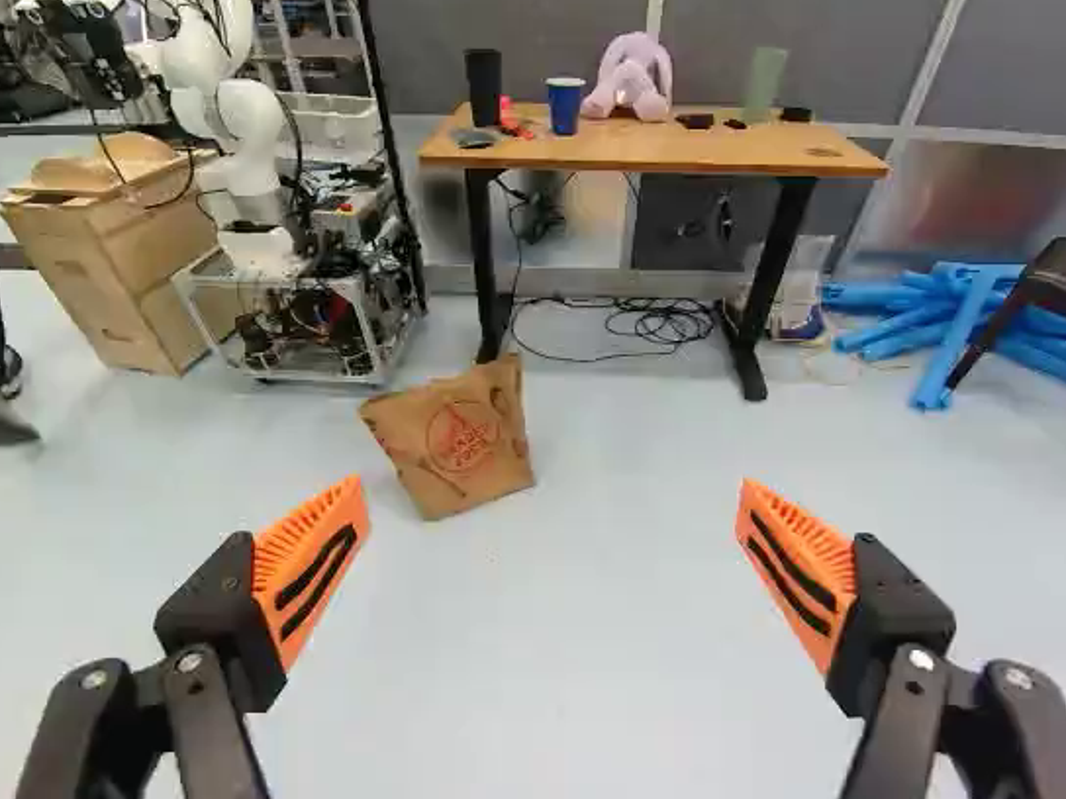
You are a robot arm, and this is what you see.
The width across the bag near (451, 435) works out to 30.3 cm.
